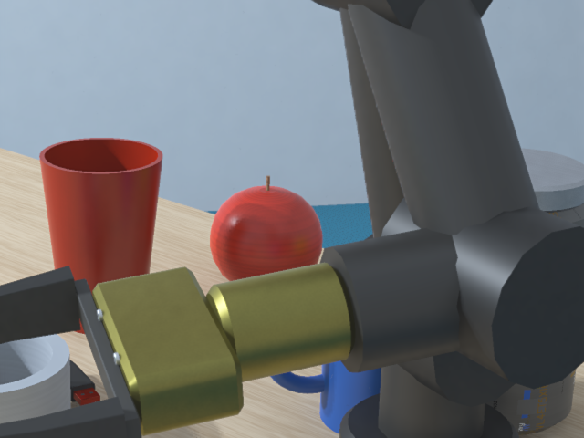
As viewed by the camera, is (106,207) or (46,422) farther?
(106,207)

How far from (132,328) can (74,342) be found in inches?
13.35

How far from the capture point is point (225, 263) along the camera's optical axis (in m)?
0.94

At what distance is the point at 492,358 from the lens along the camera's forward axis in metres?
0.56

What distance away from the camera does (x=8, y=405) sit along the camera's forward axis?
71.2cm

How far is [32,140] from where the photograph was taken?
11.582ft

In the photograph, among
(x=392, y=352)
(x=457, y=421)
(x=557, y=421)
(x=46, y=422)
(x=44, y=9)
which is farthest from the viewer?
(x=44, y=9)

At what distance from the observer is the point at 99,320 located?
568mm

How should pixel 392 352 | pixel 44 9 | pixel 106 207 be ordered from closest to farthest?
pixel 392 352, pixel 106 207, pixel 44 9

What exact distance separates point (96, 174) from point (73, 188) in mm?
18

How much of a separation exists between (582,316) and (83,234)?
377 mm

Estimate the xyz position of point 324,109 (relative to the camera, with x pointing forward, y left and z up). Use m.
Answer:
(3.699, -0.086, 0.292)

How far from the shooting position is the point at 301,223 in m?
0.94

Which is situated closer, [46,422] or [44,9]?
[46,422]

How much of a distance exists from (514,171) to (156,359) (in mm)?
171

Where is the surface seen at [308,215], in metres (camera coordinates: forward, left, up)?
(0.946, -0.011, 0.002)

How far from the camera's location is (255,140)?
368.1cm

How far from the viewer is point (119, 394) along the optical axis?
0.52 m

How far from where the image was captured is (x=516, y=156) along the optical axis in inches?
23.19

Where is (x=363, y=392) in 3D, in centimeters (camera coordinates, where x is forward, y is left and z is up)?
(76.3, -3.9, -9.5)

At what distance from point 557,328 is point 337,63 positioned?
312.3cm

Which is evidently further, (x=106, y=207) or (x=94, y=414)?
(x=106, y=207)

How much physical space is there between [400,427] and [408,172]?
0.534 feet
